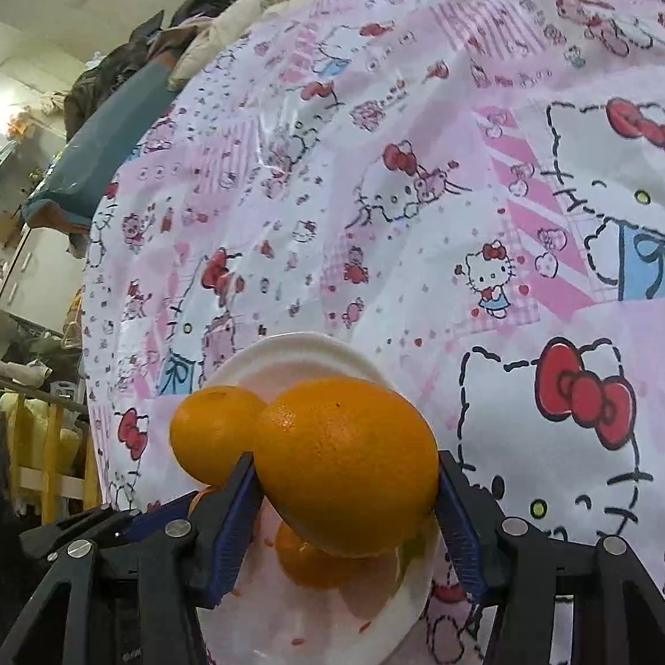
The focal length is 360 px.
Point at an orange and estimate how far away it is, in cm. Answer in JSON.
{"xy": [346, 457], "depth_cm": 9.1}
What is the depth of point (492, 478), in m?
0.130
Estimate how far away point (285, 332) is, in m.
0.213
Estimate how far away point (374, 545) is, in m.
0.095
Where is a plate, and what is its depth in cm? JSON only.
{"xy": [291, 637], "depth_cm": 15.4}
